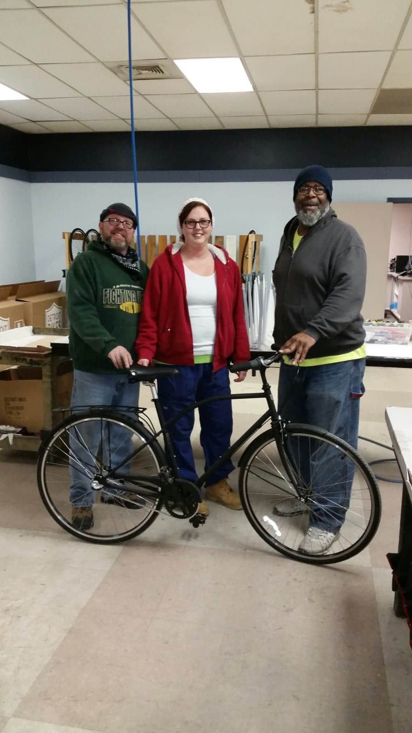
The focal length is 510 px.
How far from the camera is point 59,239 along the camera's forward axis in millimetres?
6789

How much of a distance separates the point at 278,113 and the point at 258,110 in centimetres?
24

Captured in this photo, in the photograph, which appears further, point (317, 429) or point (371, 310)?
point (371, 310)

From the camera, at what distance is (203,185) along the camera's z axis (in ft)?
20.8

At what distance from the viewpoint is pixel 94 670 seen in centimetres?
152

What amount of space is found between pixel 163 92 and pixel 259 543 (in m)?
4.11

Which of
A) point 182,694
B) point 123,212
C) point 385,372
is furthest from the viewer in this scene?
point 385,372

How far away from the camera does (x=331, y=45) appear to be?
353 centimetres

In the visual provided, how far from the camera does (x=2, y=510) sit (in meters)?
2.47

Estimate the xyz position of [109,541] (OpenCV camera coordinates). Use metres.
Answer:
(-0.41, 0.75, 2.17)

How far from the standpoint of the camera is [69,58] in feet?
12.6

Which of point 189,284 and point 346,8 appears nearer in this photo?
point 189,284

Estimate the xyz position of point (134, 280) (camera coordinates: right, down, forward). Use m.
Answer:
(-0.31, -0.38, 2.22)

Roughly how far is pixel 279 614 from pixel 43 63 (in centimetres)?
417

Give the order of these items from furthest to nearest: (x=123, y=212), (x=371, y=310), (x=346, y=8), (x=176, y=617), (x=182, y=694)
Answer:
(x=371, y=310) → (x=346, y=8) → (x=123, y=212) → (x=176, y=617) → (x=182, y=694)

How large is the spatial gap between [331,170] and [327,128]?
0.46 meters

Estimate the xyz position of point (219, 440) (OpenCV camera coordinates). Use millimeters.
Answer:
(65, 347, 2395)

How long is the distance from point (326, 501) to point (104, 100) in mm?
4429

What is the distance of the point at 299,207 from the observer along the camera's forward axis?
2.00m

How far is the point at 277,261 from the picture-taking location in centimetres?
216

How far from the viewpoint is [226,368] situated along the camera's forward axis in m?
2.34

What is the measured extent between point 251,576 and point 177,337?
39.7 inches
